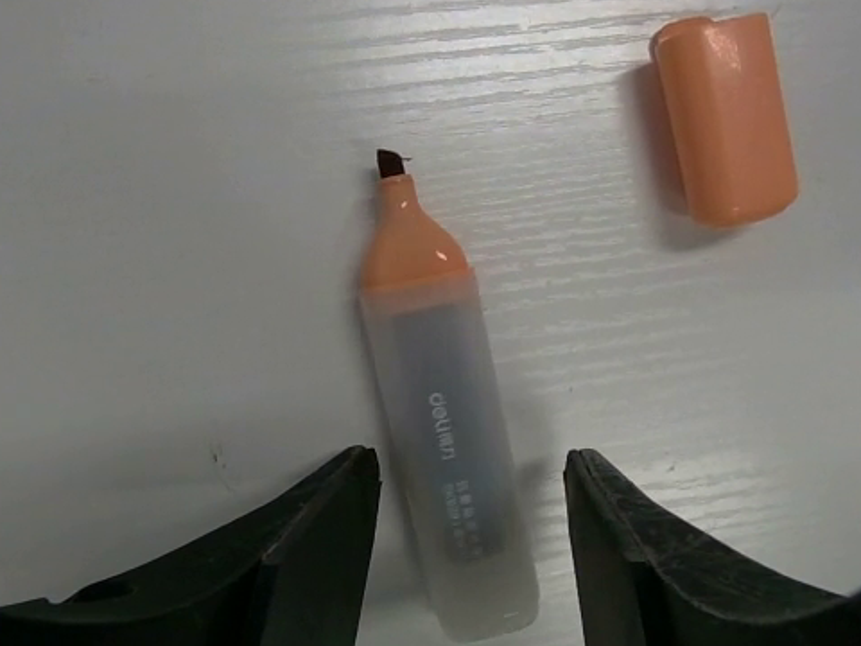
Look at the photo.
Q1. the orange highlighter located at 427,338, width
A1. Approx. 2.4 cm

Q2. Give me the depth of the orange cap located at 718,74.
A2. Approx. 13.7 cm

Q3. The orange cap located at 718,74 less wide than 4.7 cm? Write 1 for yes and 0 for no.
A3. 1

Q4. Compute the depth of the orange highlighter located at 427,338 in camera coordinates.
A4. Approx. 14.6 cm

